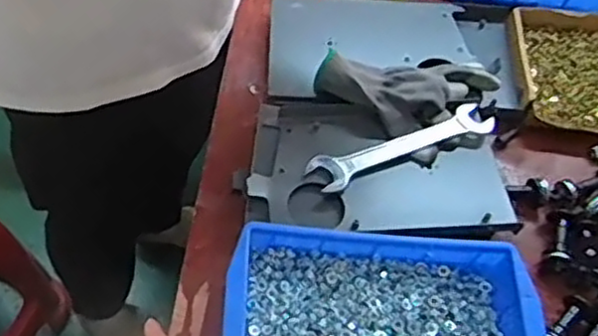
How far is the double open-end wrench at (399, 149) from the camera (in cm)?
69.8
